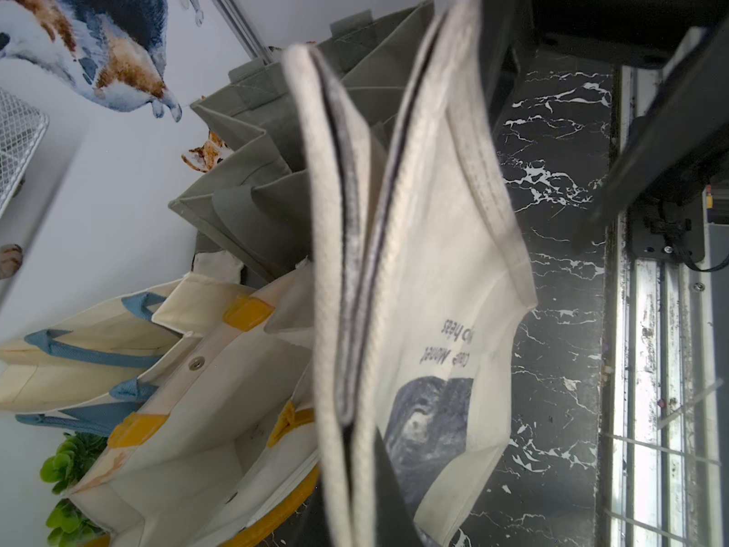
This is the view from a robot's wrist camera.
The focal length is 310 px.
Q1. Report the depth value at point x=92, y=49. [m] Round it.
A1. 0.46 meters

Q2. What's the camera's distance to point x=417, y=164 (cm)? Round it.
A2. 7 centimeters

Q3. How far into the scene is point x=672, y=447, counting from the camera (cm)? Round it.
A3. 34 centimeters

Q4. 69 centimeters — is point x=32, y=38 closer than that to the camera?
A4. Yes

